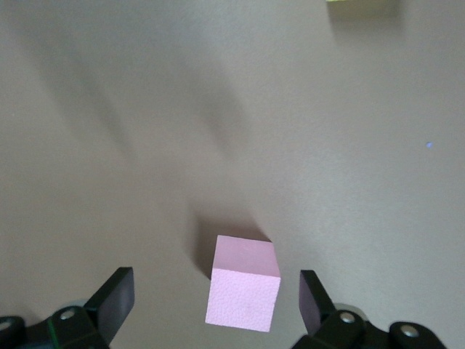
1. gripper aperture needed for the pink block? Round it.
0.06 metres
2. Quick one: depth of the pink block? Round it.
0.25 metres
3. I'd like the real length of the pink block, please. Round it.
0.08 metres
